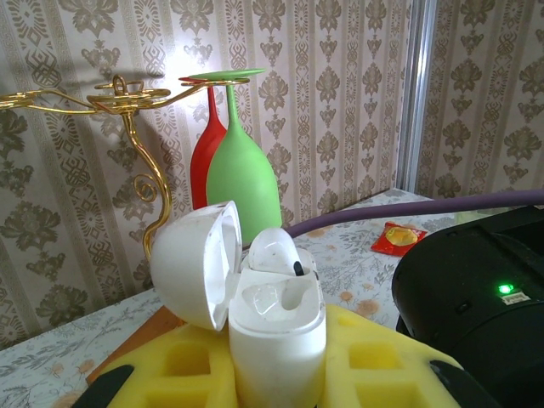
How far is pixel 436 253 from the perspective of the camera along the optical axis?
138mm

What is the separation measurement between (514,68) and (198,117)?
645 mm

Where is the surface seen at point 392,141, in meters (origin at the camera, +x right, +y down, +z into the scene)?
(0.315, -0.169, 0.886)

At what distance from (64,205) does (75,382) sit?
23.7cm

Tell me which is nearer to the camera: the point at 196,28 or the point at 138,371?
the point at 138,371

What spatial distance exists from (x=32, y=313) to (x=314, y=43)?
0.666m

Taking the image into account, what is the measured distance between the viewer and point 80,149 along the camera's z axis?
1.523 ft

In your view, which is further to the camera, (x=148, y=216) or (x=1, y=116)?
(x=148, y=216)

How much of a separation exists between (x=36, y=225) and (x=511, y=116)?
35.42 inches

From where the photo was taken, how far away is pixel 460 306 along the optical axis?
0.114 metres

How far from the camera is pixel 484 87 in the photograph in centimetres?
72.6

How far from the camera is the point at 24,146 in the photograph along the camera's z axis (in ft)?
1.396

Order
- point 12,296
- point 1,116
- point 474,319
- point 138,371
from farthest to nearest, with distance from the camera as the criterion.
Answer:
point 12,296 > point 1,116 > point 474,319 > point 138,371

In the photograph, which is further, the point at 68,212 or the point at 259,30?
the point at 259,30

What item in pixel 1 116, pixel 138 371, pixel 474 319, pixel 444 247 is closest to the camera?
pixel 138 371

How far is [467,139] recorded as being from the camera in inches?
30.96

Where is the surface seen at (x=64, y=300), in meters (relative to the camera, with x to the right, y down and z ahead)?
(-0.328, 0.149, 0.510)

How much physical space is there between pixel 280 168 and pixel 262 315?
0.631 meters

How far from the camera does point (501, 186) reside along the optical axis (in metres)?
0.755

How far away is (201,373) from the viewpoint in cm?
7.0

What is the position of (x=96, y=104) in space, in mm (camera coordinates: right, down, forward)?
(-168, -95, 309)

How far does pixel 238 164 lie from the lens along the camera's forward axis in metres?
0.330

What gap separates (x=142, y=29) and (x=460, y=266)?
0.506m
